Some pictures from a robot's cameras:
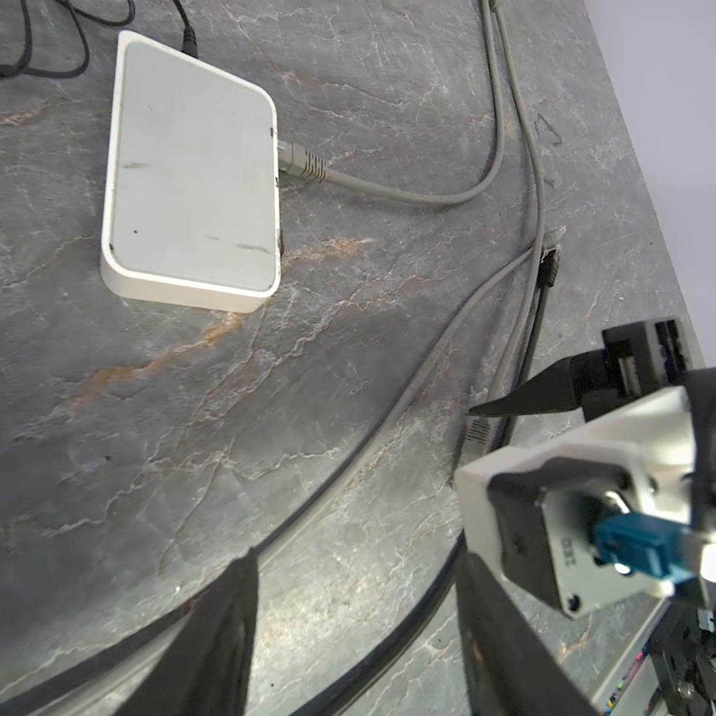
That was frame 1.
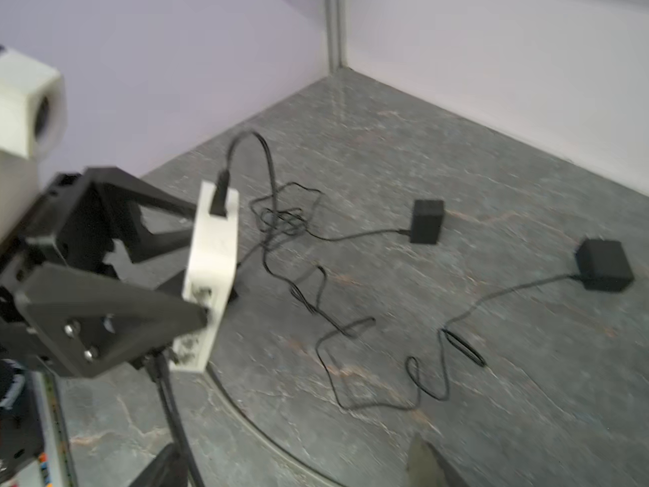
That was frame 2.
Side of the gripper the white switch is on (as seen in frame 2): left
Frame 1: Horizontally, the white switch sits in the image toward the left.
